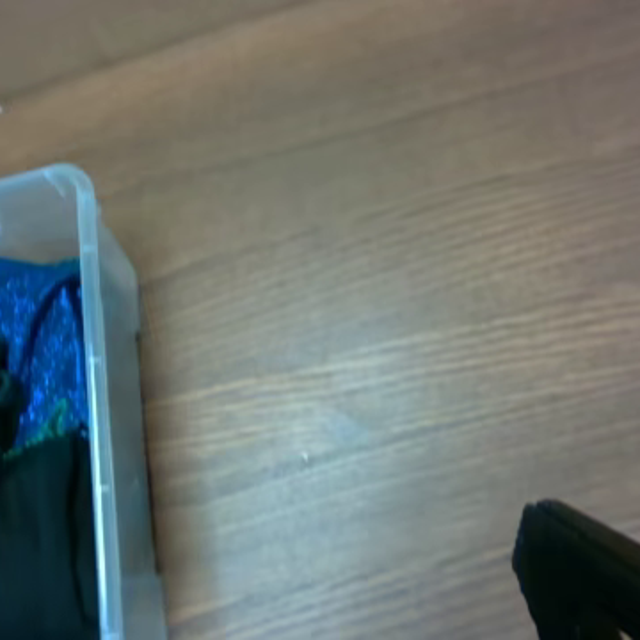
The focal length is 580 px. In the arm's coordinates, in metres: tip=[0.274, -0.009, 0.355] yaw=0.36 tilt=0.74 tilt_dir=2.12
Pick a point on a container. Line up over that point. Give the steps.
Container: at (24, 216)
Going straight down, the gripper lands at: (334, 501)
Gap right in the image ≈ -0.233 m
Gap up in the image ≈ 0.217 m
Image right, in the arm's axes = (cos(yaw), sin(yaw)) = (cos(0.36), sin(0.36)) = (0.936, 0.352)
Image up, in the arm's axes = (-sin(yaw), cos(yaw)) = (-0.352, 0.936)
Move = gap right × image right + gap up × image up = -0.233 × (0.936, 0.352) + 0.217 × (-0.352, 0.936) = (-0.294, 0.121) m
Goal = tip + move = (0.274, -0.009) + (-0.294, 0.121) = (-0.020, 0.112) m
Distance to move = √((-0.294)² + 0.121²) = 0.318 m
Lined up before the move (within 0.02 m)? 0.318 ≥ 0.02, so no
